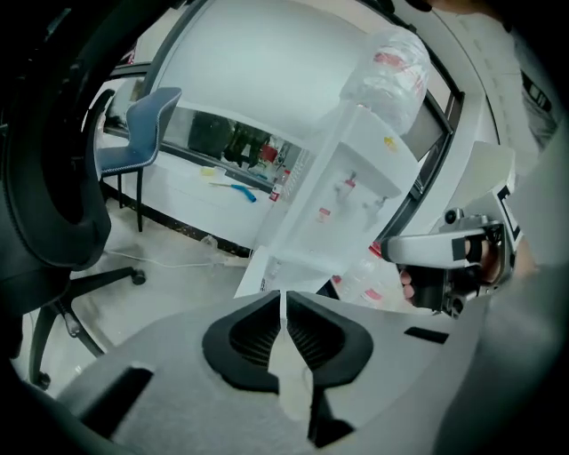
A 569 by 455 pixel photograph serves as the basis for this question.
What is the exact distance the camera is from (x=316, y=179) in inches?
11.38

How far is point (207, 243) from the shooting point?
0.709 metres

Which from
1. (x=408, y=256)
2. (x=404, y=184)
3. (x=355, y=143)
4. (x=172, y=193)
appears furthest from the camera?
(x=172, y=193)

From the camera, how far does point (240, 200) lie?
68.6 cm

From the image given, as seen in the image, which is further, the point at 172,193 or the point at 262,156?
the point at 262,156

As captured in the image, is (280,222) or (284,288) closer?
(280,222)

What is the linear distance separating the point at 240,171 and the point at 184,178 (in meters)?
0.399

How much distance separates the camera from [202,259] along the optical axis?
68.0 centimetres

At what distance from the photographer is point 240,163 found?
3.459 feet

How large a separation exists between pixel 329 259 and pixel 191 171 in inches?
33.22

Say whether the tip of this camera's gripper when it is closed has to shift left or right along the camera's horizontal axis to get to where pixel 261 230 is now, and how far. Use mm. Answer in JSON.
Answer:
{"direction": "left", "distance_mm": 121}

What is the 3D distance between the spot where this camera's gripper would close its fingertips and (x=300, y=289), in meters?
0.519

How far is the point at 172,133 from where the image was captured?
79.2 centimetres

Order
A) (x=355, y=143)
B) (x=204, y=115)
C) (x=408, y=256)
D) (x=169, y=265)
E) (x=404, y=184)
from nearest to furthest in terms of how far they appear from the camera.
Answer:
(x=408, y=256)
(x=355, y=143)
(x=404, y=184)
(x=169, y=265)
(x=204, y=115)

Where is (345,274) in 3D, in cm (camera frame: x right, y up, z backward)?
(34.8, -27.3, -70.3)

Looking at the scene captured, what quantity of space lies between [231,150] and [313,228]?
1033 mm

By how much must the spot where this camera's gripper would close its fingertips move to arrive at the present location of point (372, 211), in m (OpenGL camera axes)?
(0.231, 0.095, -0.213)

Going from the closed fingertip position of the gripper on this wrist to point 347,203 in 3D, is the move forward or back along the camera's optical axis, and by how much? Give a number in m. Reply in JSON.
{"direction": "forward", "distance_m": 0.243}

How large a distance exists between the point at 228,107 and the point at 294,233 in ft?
3.271

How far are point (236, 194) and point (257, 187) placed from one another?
0.880 ft

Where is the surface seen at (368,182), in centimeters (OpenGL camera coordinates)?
(21.6, 11.3, -30.4)

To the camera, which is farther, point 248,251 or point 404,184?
point 248,251

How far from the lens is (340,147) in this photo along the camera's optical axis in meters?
0.257

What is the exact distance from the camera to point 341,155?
268 mm

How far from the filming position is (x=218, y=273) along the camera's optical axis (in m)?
0.670

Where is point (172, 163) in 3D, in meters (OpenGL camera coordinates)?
(-0.698, 0.398, -0.656)

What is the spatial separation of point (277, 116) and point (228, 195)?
64.0cm
